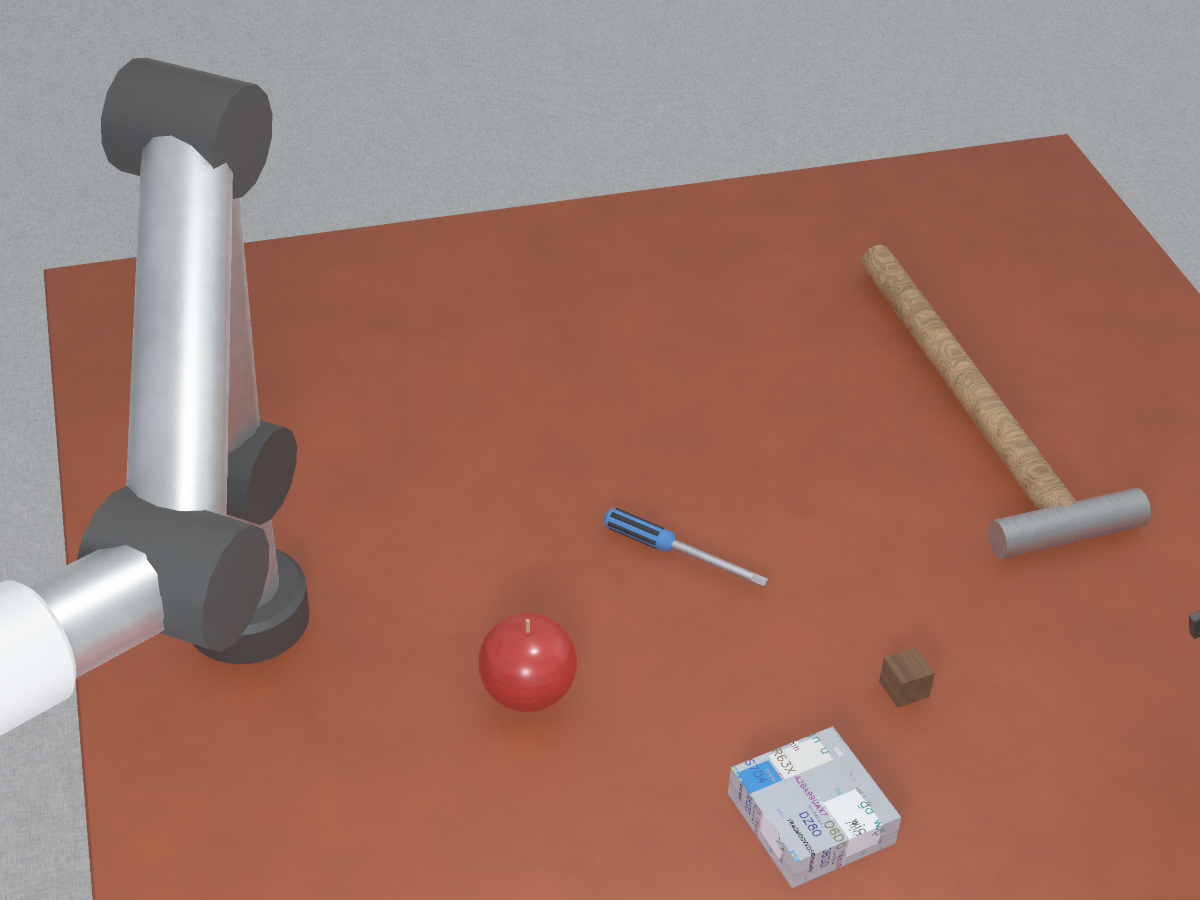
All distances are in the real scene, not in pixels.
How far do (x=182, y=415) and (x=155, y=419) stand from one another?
0.012 meters

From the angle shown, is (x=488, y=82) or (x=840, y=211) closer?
(x=840, y=211)

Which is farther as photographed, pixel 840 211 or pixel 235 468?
pixel 840 211

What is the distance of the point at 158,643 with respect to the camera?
1.159 meters

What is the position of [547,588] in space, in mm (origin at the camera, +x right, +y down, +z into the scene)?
(-35, 91, 1203)

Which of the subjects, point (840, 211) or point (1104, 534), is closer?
point (1104, 534)

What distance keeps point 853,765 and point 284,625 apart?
36.0cm

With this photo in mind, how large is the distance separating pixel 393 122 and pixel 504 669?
231.4 centimetres

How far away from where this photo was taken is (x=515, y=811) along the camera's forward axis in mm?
1070

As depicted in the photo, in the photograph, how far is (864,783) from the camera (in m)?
1.059

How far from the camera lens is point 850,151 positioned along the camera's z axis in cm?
324.0

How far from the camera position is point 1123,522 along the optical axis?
124.1 cm

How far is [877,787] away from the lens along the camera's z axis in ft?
3.468

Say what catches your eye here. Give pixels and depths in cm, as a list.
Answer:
- block (906,677): 112.5 cm
- hammer (1004,434): 129.4 cm

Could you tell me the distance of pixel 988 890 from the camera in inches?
40.91

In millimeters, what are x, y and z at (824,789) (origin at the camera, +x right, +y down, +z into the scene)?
(130, 196, 1055)

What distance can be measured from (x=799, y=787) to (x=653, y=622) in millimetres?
173

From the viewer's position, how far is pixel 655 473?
4.225 feet
